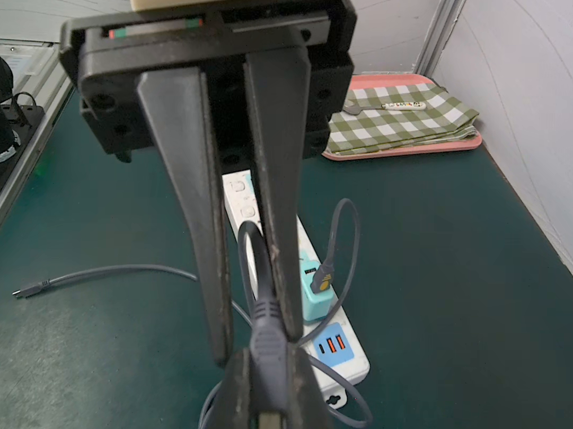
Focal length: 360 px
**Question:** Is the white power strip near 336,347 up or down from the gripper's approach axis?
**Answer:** Down.

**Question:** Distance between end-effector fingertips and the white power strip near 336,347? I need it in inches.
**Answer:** 11.2 in.

